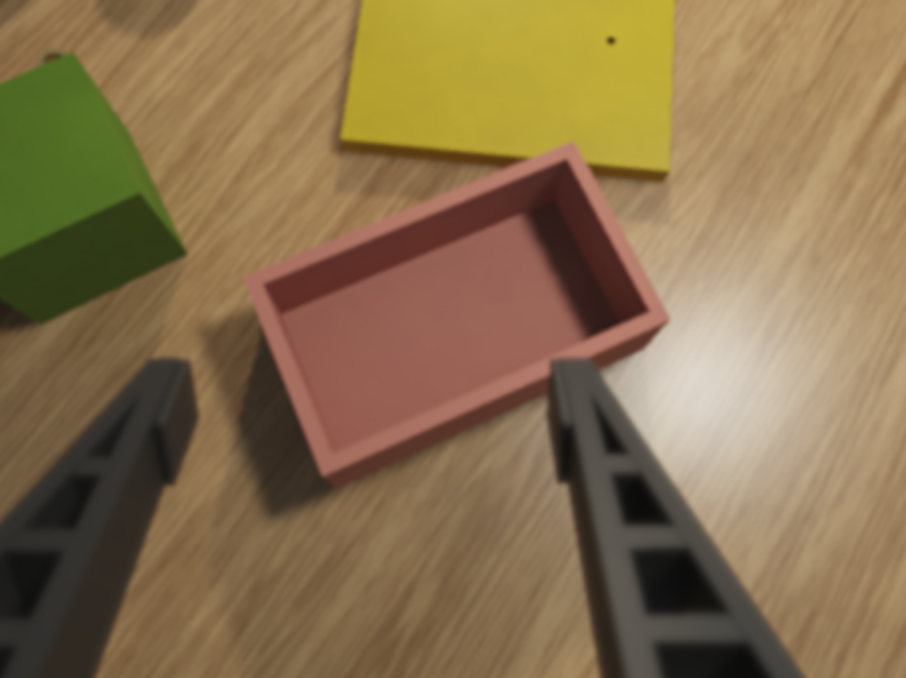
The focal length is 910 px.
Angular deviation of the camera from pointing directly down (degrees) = 15
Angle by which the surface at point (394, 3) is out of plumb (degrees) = 90
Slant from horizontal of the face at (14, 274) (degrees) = 90
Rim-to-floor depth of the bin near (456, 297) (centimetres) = 3.8
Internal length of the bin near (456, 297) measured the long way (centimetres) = 11.8
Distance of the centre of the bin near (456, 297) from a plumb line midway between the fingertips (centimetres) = 6.7
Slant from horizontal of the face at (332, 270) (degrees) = 90
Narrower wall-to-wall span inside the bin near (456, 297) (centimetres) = 6.4
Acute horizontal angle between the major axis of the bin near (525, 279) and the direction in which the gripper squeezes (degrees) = 24
